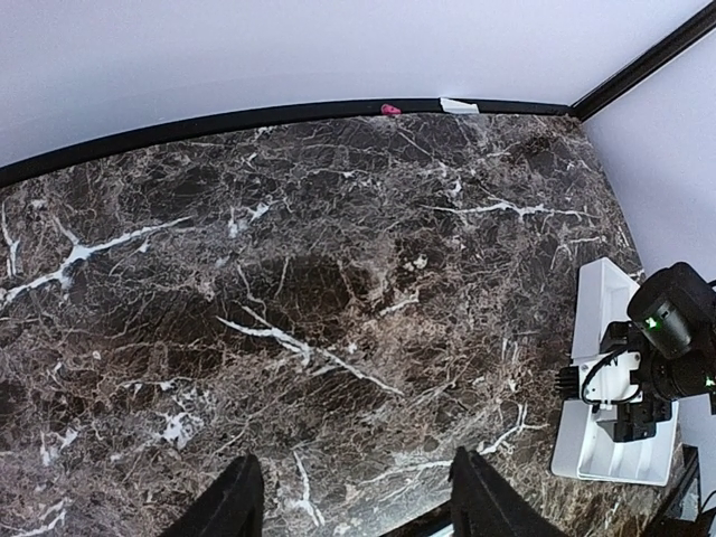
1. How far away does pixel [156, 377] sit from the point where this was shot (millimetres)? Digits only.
262
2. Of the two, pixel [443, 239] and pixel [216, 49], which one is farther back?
pixel [443, 239]
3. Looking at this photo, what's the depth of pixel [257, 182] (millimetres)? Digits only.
332
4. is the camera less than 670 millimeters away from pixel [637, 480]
yes
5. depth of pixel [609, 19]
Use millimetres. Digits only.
350
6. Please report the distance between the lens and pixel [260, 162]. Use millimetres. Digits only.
338
